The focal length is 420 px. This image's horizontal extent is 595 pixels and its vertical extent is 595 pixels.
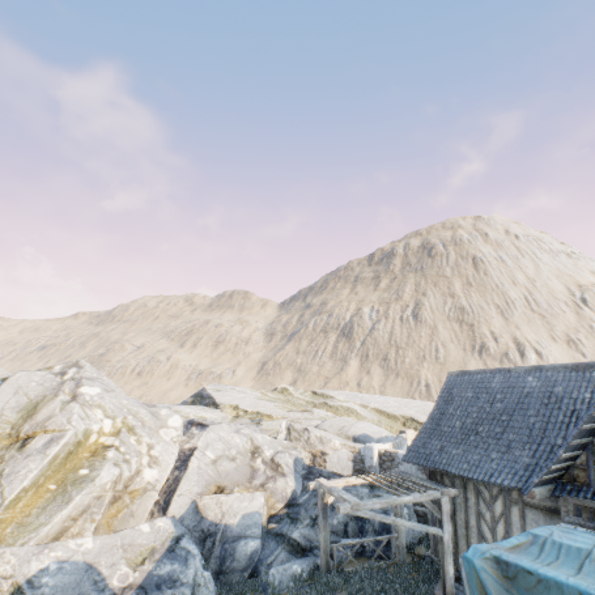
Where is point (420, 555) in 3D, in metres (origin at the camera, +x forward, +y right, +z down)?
(13.19, 4.26, 8.97)

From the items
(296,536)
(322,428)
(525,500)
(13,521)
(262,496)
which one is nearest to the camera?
(525,500)

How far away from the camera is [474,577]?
6.35 meters

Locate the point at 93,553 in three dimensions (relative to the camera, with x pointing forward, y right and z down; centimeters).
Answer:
(1126, -552, 705)

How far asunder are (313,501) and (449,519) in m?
6.36

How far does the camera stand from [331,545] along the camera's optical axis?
41.3ft

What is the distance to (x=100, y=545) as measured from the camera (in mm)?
11502

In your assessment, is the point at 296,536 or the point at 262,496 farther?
the point at 262,496

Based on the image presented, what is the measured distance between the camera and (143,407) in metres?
17.3

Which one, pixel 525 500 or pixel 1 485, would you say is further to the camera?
pixel 1 485

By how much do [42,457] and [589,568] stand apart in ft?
47.8

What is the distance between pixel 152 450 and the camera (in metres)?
15.6

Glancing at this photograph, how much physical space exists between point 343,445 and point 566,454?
13746 mm

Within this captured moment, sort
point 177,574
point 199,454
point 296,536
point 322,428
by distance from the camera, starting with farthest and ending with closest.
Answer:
point 322,428
point 199,454
point 296,536
point 177,574

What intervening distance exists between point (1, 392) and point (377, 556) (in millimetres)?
14571

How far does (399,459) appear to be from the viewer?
17829 mm

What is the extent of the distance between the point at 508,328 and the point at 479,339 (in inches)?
227

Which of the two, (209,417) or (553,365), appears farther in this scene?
(209,417)

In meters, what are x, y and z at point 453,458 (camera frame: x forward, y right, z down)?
(11.89, 4.77, 4.96)

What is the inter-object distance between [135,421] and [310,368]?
199 feet

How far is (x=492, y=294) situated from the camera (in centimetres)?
7650

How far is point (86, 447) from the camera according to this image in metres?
14.8

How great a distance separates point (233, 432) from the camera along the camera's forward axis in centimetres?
1865
